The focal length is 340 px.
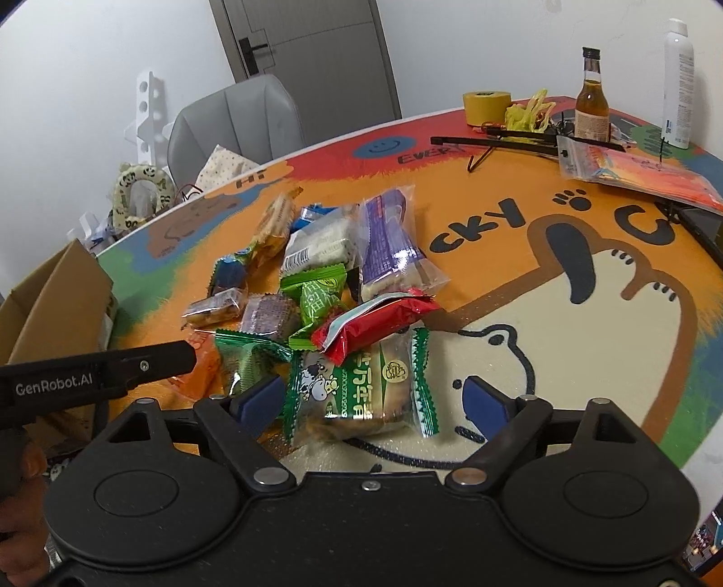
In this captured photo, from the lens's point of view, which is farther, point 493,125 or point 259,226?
point 493,125

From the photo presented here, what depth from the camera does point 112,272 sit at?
41.5 cm

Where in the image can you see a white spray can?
[678, 86]

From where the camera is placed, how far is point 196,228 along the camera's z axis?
42.7 centimetres

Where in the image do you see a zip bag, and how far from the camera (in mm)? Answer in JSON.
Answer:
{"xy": [633, 170], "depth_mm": 269}

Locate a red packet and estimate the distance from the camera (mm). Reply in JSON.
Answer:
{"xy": [375, 323], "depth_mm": 178}

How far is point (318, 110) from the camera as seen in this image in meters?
1.778

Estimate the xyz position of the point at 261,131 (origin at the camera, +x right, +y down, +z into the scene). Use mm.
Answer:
(-362, -555, 985)

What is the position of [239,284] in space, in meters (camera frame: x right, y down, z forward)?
(-0.113, -0.012, 0.274)

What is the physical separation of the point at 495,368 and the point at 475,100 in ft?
1.496

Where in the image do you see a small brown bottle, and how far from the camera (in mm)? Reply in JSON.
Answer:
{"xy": [591, 97], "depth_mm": 322}

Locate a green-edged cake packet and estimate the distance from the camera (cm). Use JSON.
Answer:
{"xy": [362, 389], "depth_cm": 16.5}

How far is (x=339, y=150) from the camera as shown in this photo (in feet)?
1.682

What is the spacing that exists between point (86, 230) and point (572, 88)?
2511 mm

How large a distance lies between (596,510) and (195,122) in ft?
4.146

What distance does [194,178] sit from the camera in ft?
3.199

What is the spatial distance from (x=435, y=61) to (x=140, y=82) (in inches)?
61.81

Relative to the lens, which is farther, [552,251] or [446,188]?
[446,188]

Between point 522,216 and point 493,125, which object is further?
point 493,125

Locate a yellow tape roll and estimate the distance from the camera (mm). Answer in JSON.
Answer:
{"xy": [487, 106], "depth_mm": 447}

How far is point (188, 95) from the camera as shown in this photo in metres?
1.454

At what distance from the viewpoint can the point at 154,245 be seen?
0.432m

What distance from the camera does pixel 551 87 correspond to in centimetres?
71.2
